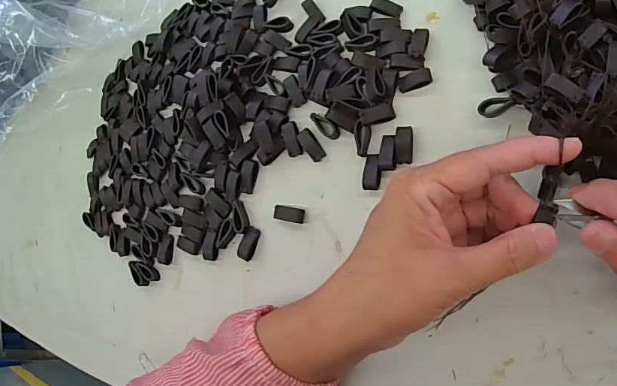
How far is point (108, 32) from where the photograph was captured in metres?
0.38

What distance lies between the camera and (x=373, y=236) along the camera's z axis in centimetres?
21.6

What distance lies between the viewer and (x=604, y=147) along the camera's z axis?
0.21 meters

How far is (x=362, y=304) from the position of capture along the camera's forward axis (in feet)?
0.67

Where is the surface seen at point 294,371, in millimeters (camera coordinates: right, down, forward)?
(-13, 90, 224)

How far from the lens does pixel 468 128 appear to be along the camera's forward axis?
0.27m

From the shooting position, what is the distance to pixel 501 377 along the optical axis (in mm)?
246

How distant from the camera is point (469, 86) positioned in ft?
0.89

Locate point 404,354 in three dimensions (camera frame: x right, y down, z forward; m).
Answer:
(0.054, 0.101, 0.272)

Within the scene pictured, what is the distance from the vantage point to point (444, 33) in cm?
28.6

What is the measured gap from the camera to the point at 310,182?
31.0 centimetres

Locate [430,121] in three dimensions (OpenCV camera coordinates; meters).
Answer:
(0.077, -0.045, 0.281)
